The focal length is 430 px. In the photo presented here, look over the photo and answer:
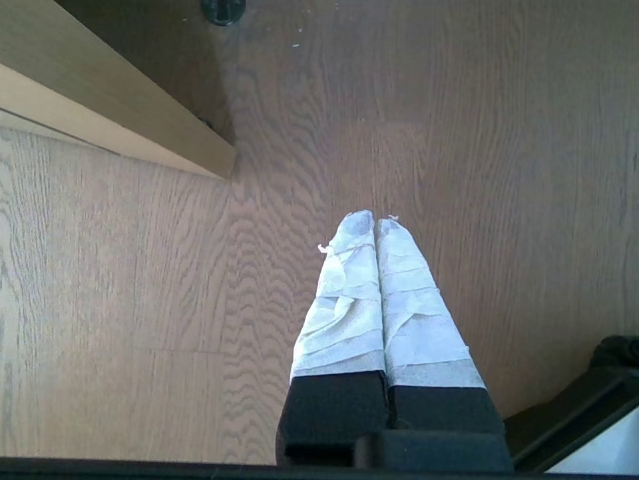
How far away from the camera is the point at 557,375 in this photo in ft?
1.891

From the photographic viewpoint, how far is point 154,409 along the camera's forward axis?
601 mm

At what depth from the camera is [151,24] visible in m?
0.613

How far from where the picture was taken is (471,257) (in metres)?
0.586

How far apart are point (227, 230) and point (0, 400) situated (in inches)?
15.90

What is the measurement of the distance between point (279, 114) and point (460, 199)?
27.5 centimetres

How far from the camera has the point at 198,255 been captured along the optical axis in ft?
1.962

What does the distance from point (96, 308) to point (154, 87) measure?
14.80 inches

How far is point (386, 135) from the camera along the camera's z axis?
59.5 centimetres

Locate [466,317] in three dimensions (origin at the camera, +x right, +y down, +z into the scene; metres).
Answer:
(0.201, 0.105, 0.585)

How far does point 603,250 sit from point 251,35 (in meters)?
0.566

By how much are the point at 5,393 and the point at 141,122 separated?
19.97 inches

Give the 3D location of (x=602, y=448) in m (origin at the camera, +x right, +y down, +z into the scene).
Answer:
(0.281, 0.207, 0.418)

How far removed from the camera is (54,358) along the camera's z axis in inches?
23.97

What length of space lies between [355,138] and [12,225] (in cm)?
49.3

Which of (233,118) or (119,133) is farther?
(233,118)

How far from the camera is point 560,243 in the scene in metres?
0.580

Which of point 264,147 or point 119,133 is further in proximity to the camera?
point 264,147

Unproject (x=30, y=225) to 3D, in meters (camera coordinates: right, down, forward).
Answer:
(-0.402, -0.021, 0.608)

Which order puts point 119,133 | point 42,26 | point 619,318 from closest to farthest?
point 42,26
point 119,133
point 619,318

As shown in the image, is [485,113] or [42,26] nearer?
[42,26]

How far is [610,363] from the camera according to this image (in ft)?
1.730

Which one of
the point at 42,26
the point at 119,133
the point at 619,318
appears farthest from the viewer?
the point at 619,318
